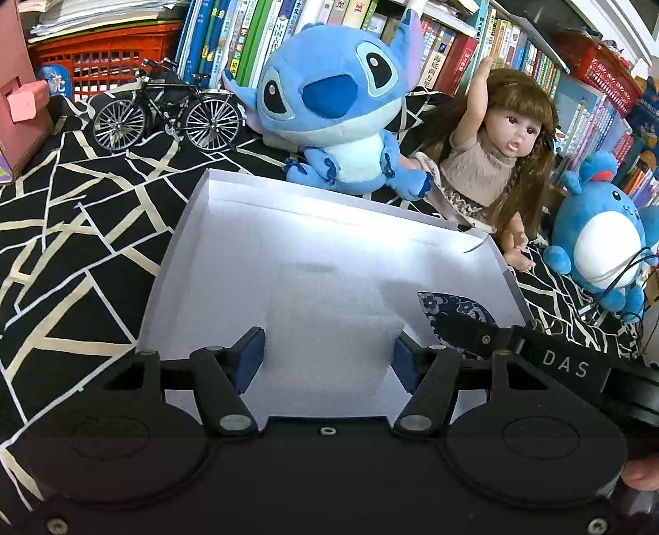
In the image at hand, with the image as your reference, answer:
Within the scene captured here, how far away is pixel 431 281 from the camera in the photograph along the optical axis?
267 mm

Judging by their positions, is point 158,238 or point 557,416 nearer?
point 557,416

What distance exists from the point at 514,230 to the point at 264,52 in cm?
38.3

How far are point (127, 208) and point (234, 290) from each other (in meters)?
0.126

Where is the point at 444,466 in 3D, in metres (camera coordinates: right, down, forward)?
(0.022, 0.039, 0.045)

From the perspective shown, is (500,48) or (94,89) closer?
(94,89)

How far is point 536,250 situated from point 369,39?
1.316 feet

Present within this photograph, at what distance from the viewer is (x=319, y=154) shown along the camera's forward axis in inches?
11.77

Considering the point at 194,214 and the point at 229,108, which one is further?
the point at 229,108

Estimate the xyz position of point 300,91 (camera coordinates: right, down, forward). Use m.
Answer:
(-0.023, -0.140, 0.228)

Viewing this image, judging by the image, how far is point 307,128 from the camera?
0.258m

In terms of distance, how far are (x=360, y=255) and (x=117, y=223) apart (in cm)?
20.6

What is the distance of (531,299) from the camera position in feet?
1.040

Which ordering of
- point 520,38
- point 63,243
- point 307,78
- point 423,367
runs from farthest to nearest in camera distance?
point 520,38, point 307,78, point 63,243, point 423,367

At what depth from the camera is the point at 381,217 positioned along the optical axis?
11.03 inches

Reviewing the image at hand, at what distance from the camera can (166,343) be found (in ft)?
0.505

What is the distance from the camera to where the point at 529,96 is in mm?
251

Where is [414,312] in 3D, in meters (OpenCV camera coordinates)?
(0.070, 0.042, 0.237)

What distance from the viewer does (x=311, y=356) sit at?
13.1 centimetres

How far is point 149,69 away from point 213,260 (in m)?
0.227

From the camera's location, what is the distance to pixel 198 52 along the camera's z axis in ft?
0.894

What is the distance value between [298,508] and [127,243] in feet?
0.730

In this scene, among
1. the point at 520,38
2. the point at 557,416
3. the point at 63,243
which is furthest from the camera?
the point at 520,38
